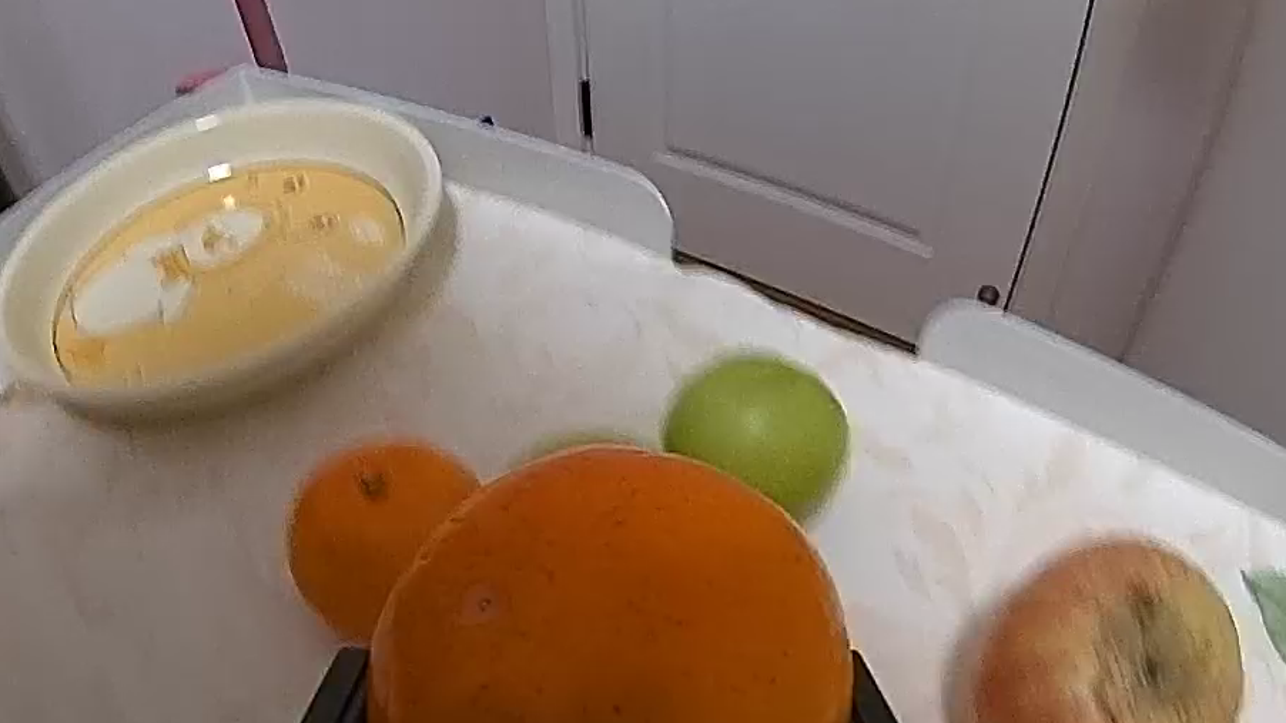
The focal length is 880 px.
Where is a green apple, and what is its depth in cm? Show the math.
Location: (756, 431)
Edges: (684, 381), (845, 468)
Apparent size = √((845 - 684)² + (468 - 381)²) = 183 px
Real size ≈ 4.9 cm
Distance from the camera = focal length · real size / apparent size = 880 · 4.9 / 183 = 23.6 cm
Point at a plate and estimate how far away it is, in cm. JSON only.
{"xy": [421, 188], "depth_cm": 33.6}
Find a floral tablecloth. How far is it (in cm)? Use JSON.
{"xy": [136, 689], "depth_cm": 22.4}
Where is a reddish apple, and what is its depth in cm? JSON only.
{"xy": [1105, 675], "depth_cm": 15.6}
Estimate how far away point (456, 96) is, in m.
1.205
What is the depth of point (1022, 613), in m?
0.176
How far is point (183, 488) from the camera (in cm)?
27.4
